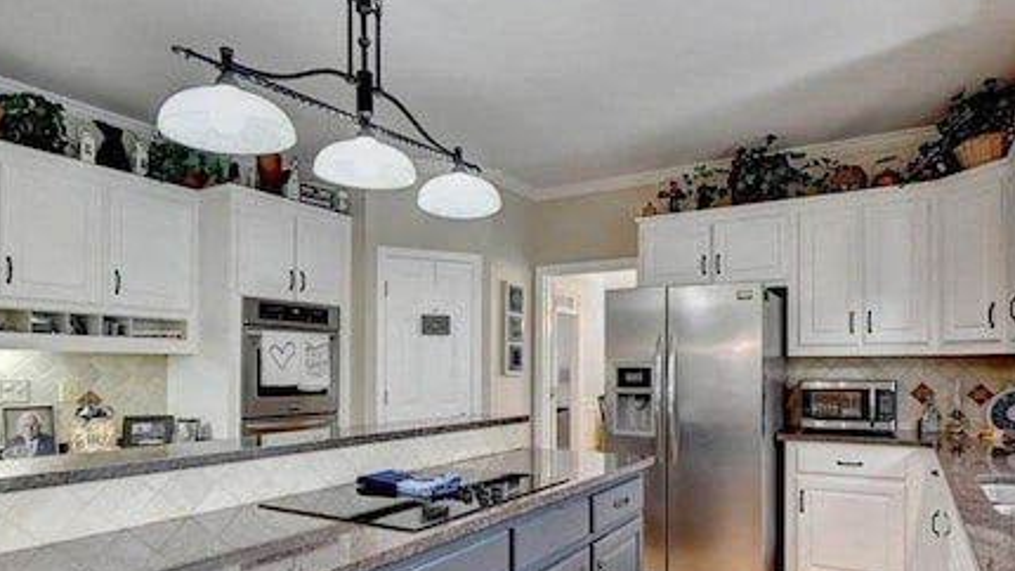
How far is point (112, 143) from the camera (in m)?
3.484
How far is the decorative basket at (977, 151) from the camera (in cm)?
333.0
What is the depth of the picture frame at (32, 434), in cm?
331.1
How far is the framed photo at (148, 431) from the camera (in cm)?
360.9
